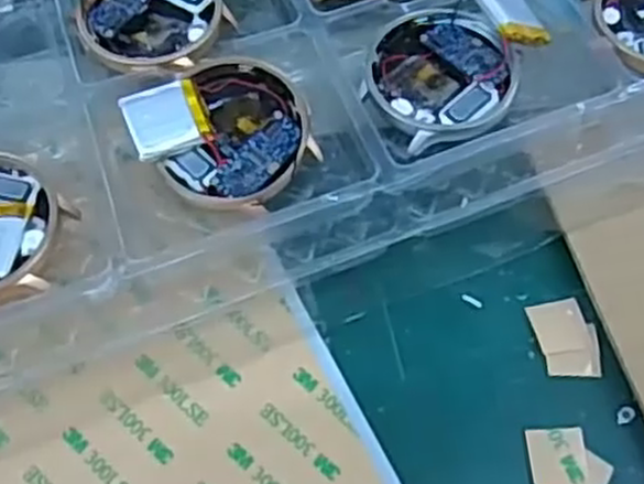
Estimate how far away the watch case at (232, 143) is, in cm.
23.4
